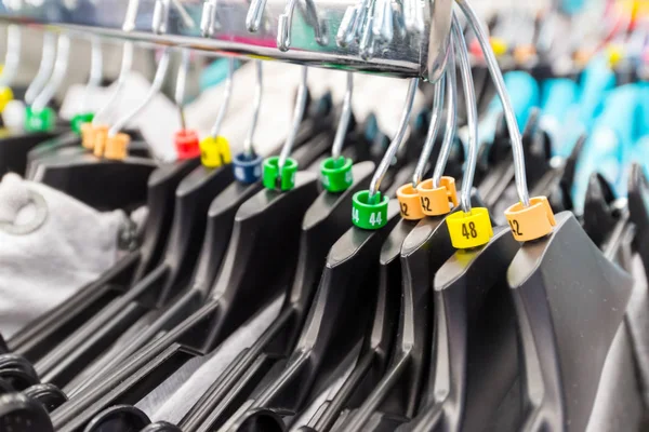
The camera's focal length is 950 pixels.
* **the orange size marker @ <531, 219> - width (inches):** 0.9
